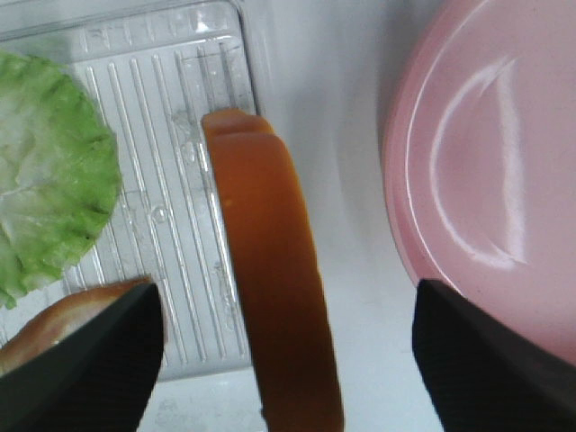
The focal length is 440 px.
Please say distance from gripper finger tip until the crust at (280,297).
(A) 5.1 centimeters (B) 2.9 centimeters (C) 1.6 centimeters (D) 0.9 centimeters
B
